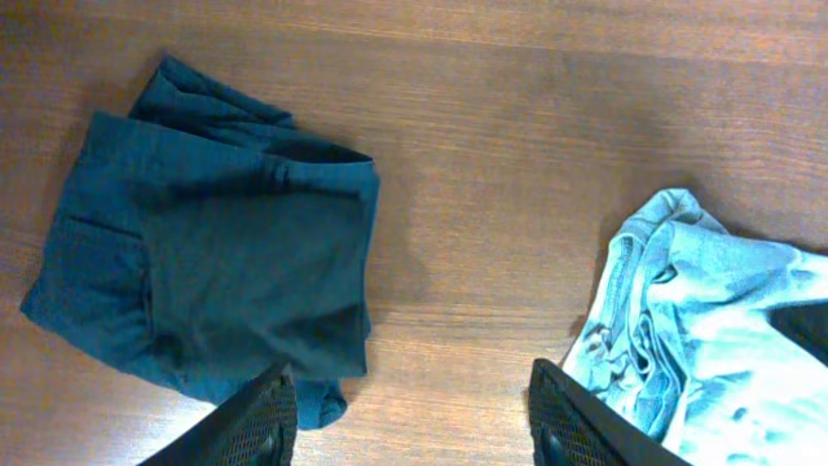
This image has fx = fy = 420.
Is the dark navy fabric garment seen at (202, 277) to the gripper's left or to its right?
Compared with the jaws, the dark navy fabric garment seen at (202, 277) is off to the left.

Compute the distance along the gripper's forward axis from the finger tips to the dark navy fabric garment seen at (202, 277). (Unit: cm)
The forward offset of the dark navy fabric garment seen at (202, 277) from the gripper's fingertips along the tool axis is 19.7 cm.

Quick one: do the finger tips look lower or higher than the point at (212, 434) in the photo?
The finger tips are higher in the photo.

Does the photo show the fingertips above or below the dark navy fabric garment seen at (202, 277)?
In the photo, the fingertips are below the dark navy fabric garment seen at (202, 277).

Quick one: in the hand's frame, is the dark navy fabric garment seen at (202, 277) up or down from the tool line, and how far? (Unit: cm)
The gripper's vertical error to the dark navy fabric garment seen at (202, 277), expressed in its own frame, is 9.6 cm down.

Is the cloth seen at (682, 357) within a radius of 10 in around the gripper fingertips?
no

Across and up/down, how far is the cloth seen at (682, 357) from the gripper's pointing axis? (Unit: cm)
The alignment correction needed for the cloth seen at (682, 357) in the tool frame is 23.6 cm right and 18.8 cm down.

